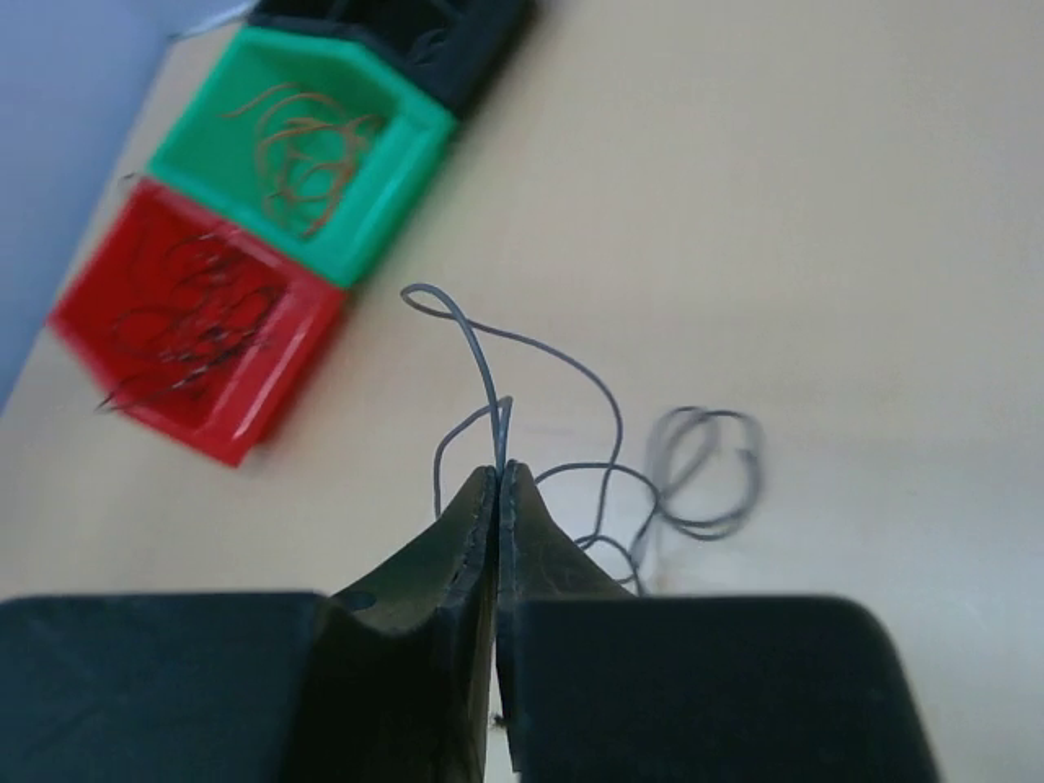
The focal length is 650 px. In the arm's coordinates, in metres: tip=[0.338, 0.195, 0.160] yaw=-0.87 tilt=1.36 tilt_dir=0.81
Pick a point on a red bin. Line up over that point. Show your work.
Red bin: at (198, 327)
Where the gripper would land: (674, 576)
Error right in the image ≈ -0.313 m
Error up in the image ≈ 0.198 m
Image right, in the arm's axes = (cos(yaw), sin(yaw)) = (cos(-0.87), sin(-0.87)) = (0.645, -0.764)
Image up, in the arm's axes = (-sin(yaw), cos(yaw)) = (0.764, 0.645)
Move = error right · image right + error up · image up = -0.313 · (0.645, -0.764) + 0.198 · (0.764, 0.645) = (-0.051, 0.367) m
Goal = tip + move = (0.338, 0.195) + (-0.051, 0.367) = (0.287, 0.562) m
Distance to move = √((-0.051)² + 0.367²) = 0.371 m
Lined up before moving (within 0.02 m)? 0.371 ≥ 0.02, so no
